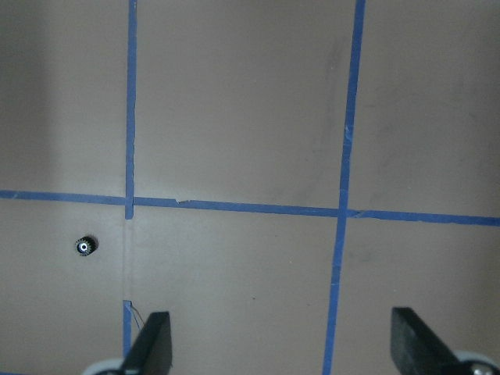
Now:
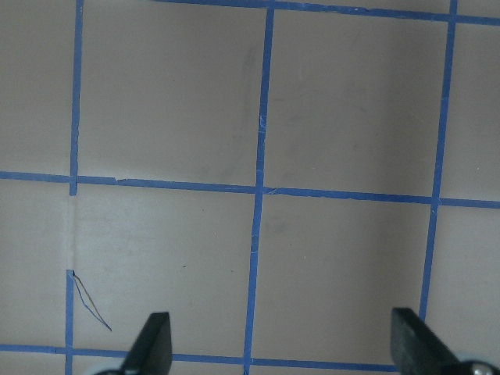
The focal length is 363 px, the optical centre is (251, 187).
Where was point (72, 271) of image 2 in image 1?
[129, 302]
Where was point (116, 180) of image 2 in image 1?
[177, 201]
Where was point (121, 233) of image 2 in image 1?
[183, 261]
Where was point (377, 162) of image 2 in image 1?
[488, 180]
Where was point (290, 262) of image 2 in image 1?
[377, 296]
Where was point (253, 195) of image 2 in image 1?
[335, 219]
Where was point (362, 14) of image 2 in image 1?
out of view
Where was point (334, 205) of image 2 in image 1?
[433, 231]
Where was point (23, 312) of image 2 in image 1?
[77, 345]
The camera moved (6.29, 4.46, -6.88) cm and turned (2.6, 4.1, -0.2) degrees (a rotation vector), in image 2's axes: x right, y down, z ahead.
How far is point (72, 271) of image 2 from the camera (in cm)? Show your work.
Match in image 1: (129, 302)
Lens distortion: small
With the camera's turn undone = (129, 302) rotated by (-2.6, -4.1, 0.2) degrees = (97, 323)
Parallax in y = 323 - 271 = 52 px
Pixels from centre = 323 - 187 = 136 px
Depth = (focal length · move down - pixels from centre · move ahead) / parallax = (363 · 4.46 - 136 · (-6.88)) / 52 = (1618.98 - (-935.68)) / 52 = 2554.66 / 52 = 49.1 cm
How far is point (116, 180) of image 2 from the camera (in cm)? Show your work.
Match in image 1: (177, 201)
Lens distortion: small
With the camera's turn undone = (177, 201) rotated by (-2.6, -4.1, 0.2) degrees = (149, 218)
Parallax in y = 218 - 180 = 38 px
Pixels from centre = 218 - 187 = 31 px
Depth = (focal length · move down - pixels from centre · move ahead) / parallax = (363 · 4.46 - 31 · (-6.88)) / 38 = (1618.98 - (-213.28)) / 38 = 1832.26 / 38 = 48.2 cm
